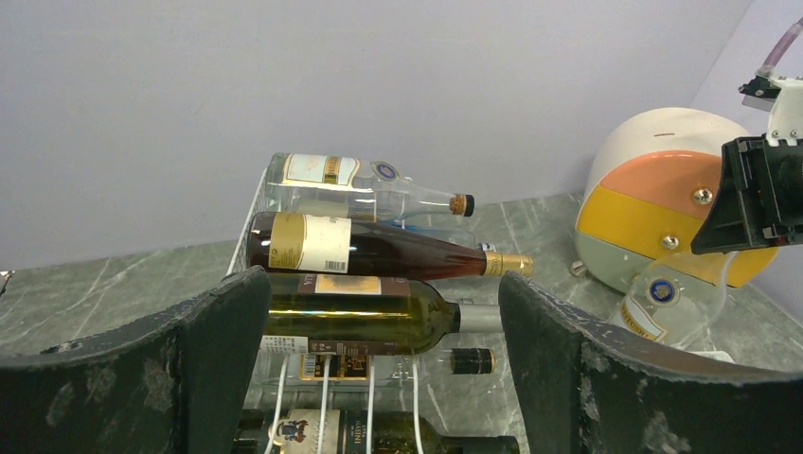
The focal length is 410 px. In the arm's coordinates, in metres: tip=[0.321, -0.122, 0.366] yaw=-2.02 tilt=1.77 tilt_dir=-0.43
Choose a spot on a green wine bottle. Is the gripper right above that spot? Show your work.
Green wine bottle: pixel (341, 314)
Spot straight below the gripper: below the picture
Offset right in the picture ≈ -0.030 m
Offset up in the picture ≈ 0.129 m
Picture right, in the arm's axes = (cos(yaw), sin(yaw)) = (cos(-2.02), sin(-2.02)) = (-0.434, -0.901)
Picture up, in the arm's axes = (-sin(yaw), cos(yaw)) = (0.901, -0.434)
Move = offset right · picture right + offset up · picture up = -0.030 · (-0.434, -0.901) + 0.129 · (0.901, -0.434) = (0.129, -0.029) m
New position = tip + move = (0.321, -0.122) + (0.129, -0.029) = (0.450, -0.151) m
Length of the move = √(0.129² + (-0.029)²) = 0.132 m
Lined up (within 0.02 m)? 0.132 ≥ 0.02, so no
